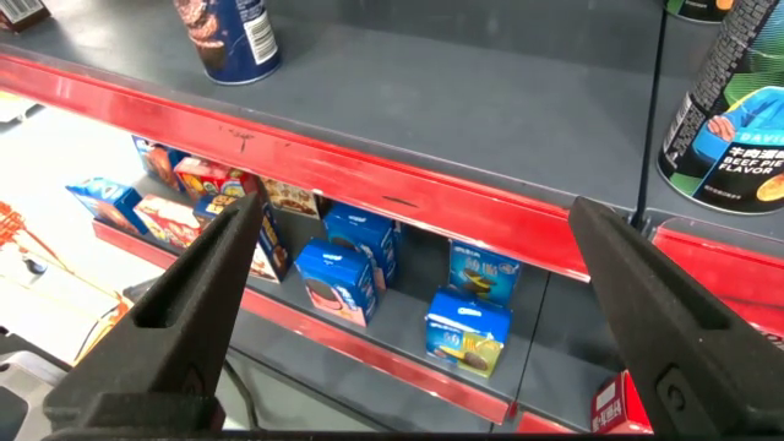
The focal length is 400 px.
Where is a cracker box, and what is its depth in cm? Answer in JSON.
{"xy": [467, 328], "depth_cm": 47.5}
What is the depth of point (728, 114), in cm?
19.1
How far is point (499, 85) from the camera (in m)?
0.30
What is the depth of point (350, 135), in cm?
28.0
